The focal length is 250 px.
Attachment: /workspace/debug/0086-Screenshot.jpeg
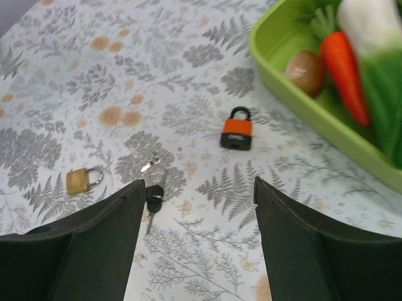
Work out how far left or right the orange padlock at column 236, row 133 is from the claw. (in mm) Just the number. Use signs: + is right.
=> 52
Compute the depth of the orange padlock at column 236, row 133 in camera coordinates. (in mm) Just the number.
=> 357
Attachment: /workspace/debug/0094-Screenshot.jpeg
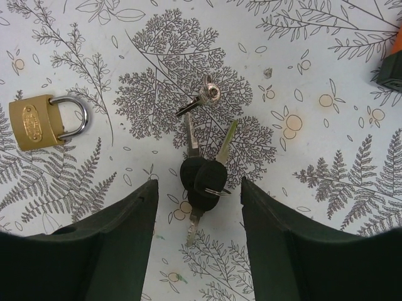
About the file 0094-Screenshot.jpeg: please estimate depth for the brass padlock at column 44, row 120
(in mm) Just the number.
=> 173
